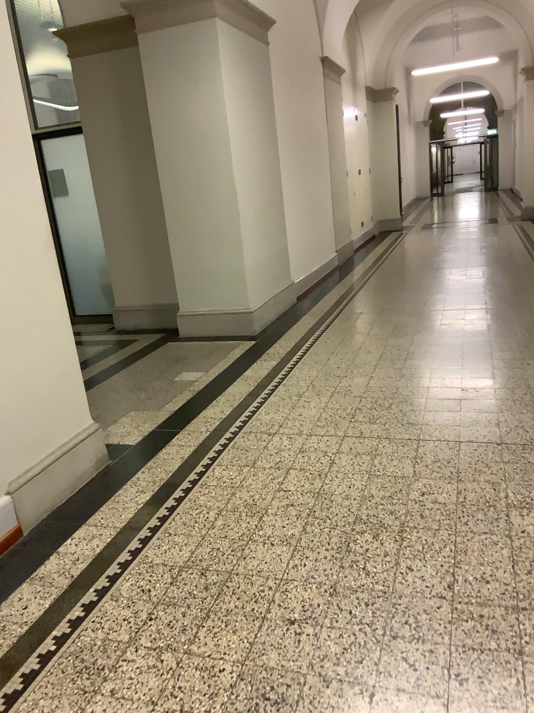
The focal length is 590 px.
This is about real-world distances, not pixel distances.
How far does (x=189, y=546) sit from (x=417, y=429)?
4.82 feet

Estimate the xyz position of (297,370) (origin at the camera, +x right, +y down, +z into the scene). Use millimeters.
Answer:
(238, 163, 4422)

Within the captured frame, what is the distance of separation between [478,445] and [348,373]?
1382mm

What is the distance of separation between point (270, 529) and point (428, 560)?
0.66 m

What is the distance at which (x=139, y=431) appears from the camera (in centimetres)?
362

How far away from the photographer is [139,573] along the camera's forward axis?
227cm

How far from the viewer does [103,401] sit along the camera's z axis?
4.16 meters

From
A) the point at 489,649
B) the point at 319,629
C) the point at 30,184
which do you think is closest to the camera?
the point at 489,649

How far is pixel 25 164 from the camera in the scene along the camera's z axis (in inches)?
107

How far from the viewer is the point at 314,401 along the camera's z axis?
12.5ft

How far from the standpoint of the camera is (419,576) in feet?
6.86

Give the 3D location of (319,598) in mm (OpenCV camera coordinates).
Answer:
(187, 862, 2041)

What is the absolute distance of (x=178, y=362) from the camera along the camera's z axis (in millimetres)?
4980

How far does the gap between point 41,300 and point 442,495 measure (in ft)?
6.71

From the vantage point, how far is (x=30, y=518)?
2691mm

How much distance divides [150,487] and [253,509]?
1.95ft

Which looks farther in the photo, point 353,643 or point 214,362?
point 214,362

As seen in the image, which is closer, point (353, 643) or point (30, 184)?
point (353, 643)

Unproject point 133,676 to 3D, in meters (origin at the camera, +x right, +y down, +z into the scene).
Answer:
(-0.40, 1.00, 1.80)

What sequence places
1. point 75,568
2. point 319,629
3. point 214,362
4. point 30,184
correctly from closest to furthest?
point 319,629, point 75,568, point 30,184, point 214,362

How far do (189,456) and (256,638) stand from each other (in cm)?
142

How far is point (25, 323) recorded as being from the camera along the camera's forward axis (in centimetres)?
274
